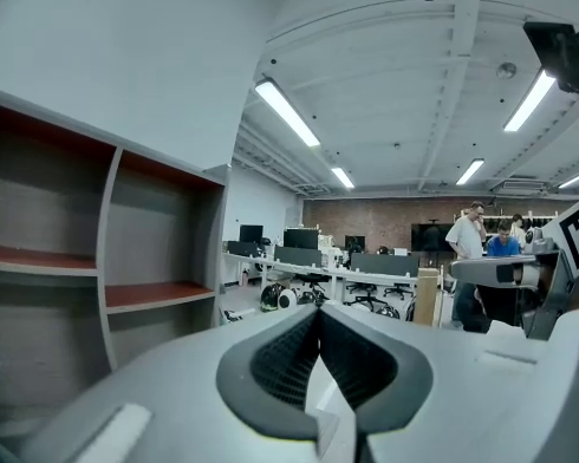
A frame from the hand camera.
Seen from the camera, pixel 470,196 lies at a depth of 129 inches.
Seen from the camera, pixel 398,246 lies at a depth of 167 inches.
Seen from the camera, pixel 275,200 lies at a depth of 199 inches.
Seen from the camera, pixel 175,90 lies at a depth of 15 inches.
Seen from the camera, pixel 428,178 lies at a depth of 133 inches.
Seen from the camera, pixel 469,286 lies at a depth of 55 inches.
